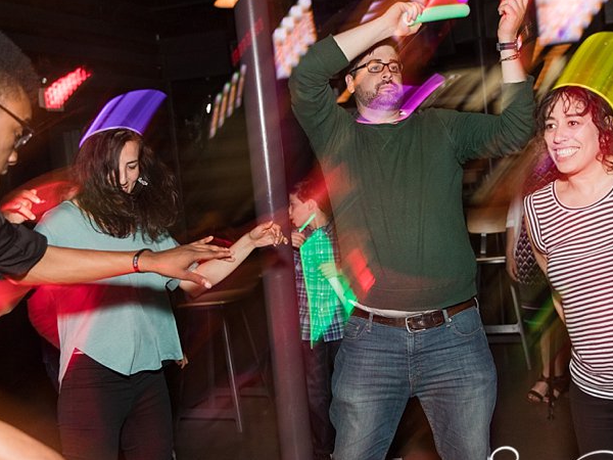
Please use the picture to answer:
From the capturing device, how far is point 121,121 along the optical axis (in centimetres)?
260

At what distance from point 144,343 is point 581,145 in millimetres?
1423

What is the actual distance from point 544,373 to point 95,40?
4598 millimetres

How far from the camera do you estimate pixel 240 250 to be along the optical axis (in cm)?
238

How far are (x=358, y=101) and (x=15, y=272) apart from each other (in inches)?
43.3

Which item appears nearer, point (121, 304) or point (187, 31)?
point (121, 304)

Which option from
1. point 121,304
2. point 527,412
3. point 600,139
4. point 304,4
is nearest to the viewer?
point 600,139

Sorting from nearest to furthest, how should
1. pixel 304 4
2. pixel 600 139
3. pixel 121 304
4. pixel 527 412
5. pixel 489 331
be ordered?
1. pixel 600 139
2. pixel 121 304
3. pixel 527 412
4. pixel 489 331
5. pixel 304 4

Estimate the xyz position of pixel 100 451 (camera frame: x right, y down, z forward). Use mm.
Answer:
(-596, 642, 2309)

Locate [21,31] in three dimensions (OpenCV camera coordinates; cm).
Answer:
(-207, -145, 576)

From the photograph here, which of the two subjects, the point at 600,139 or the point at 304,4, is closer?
the point at 600,139

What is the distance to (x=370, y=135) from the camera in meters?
2.32

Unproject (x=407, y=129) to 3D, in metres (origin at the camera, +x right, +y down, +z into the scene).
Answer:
(0.30, -0.30, 2.31)

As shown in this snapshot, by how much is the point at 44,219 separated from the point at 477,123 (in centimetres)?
138

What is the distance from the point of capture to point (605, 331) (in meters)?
1.98

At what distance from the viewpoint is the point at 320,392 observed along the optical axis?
12.0ft

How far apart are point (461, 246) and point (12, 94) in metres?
1.26

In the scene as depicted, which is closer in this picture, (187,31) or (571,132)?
(571,132)

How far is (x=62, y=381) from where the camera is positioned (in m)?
2.38

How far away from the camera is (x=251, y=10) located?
2916 millimetres

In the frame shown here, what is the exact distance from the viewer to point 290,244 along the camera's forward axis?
301cm

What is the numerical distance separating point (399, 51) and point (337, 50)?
38 cm

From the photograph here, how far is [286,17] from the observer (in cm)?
689
